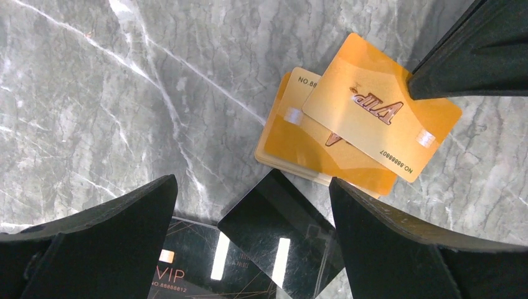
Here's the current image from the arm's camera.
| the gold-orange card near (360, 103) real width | 53 mm. |
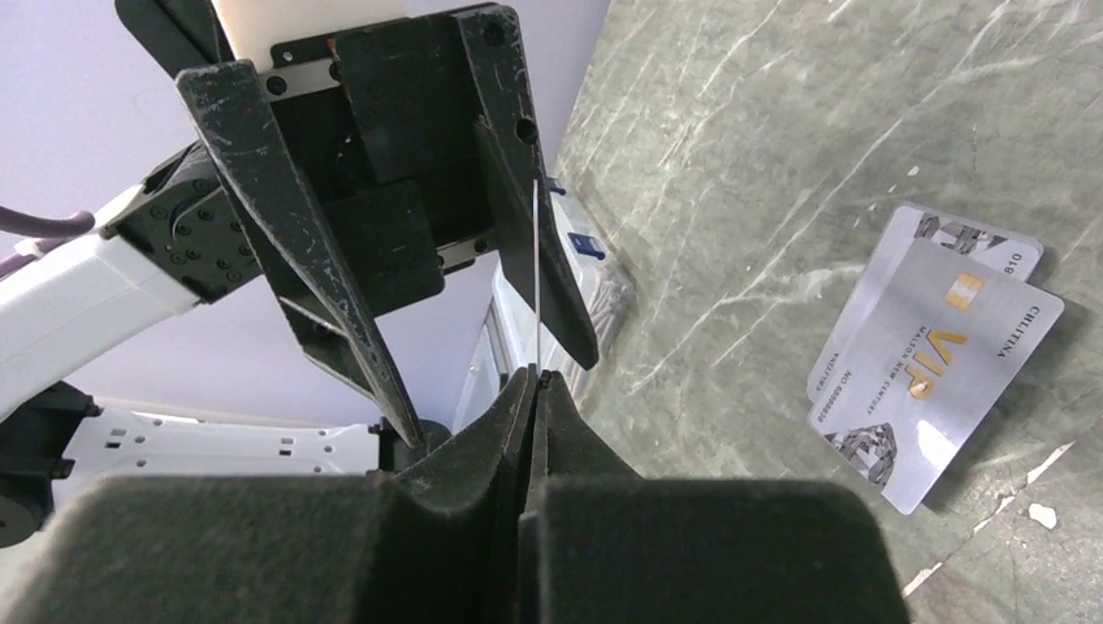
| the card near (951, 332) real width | 52 mm. |
